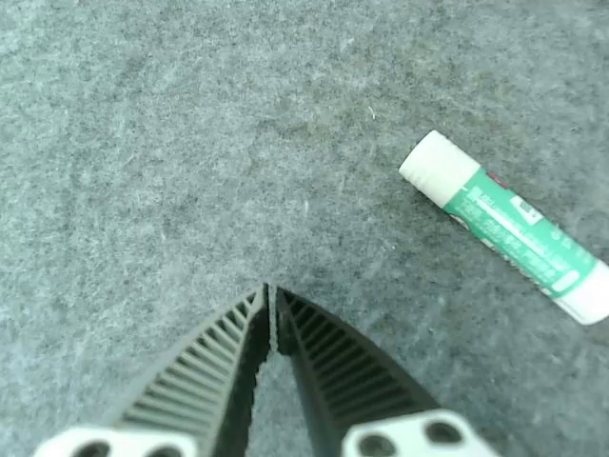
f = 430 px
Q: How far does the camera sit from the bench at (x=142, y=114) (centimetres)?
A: Roughly 17.2 cm.
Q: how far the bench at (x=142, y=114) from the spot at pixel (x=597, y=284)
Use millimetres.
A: roughly 172 mm
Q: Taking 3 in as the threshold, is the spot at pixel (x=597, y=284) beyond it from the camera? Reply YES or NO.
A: YES.
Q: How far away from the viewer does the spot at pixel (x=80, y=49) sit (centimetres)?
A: About 18.0 cm.
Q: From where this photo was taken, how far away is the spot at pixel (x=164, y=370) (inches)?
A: It's 3.5 in away.
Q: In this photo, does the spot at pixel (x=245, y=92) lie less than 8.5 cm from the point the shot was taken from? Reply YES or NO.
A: NO.
